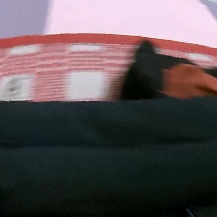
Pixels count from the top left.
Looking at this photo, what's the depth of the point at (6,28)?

0.214 metres

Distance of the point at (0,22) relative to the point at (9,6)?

0.050 metres

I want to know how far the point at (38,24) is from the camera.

0.223 metres

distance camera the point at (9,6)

0.243 metres

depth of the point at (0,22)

0.220 metres

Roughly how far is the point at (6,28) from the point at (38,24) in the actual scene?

0.048 metres

